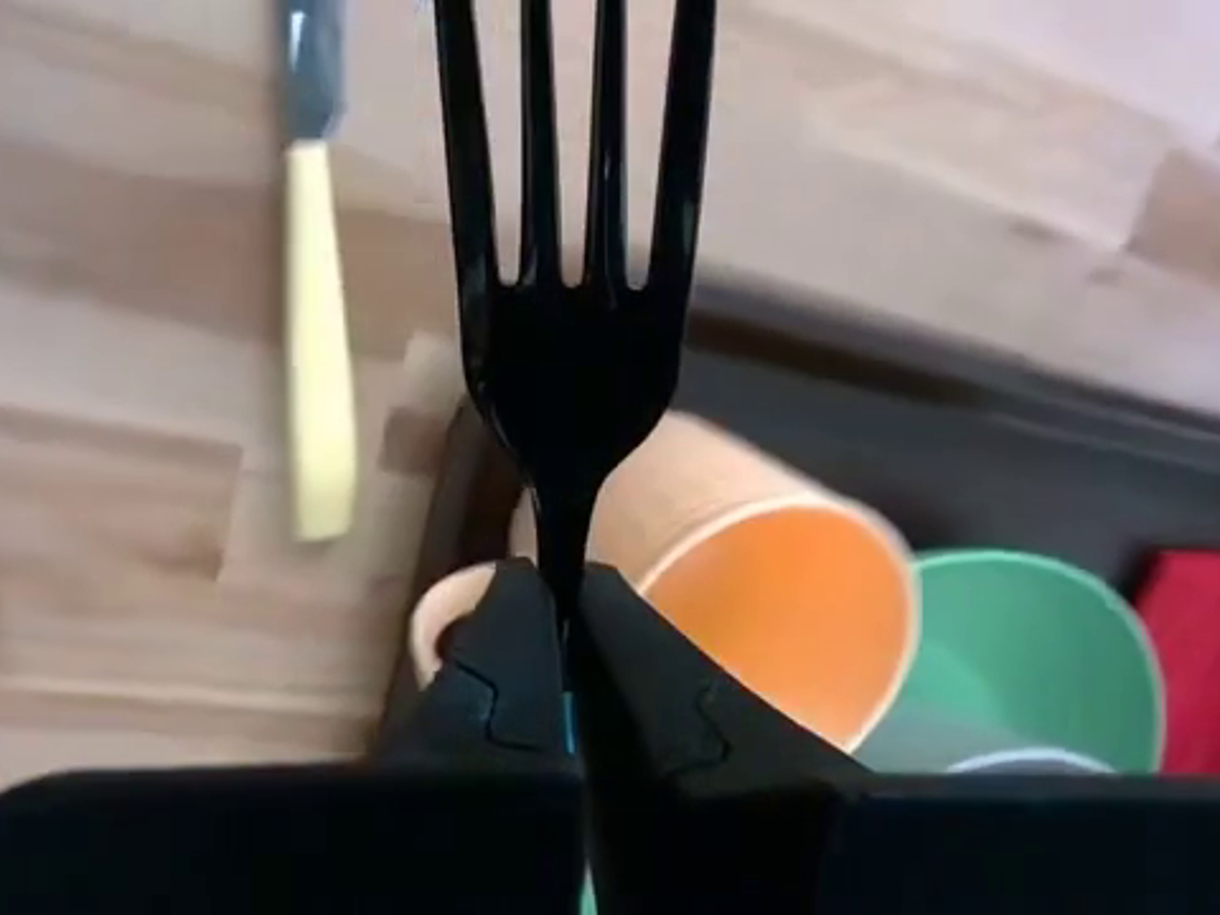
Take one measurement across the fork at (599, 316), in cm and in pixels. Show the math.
Physical size: about 2.6 cm
Opposite edges: (458, 316), (684, 316)
Size in the image = 684 - 458 = 226 px
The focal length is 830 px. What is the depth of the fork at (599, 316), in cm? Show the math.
Depth = focal length * physical size / size in the image = 830 * 2.6 / 226 = 9.5 cm
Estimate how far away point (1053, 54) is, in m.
0.265
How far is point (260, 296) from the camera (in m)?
0.228
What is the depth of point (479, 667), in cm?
7.5
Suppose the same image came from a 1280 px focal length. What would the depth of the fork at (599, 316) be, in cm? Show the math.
Depth = focal length * physical size / size in the image = 1280 * 2.6 / 226 = 14.7 cm
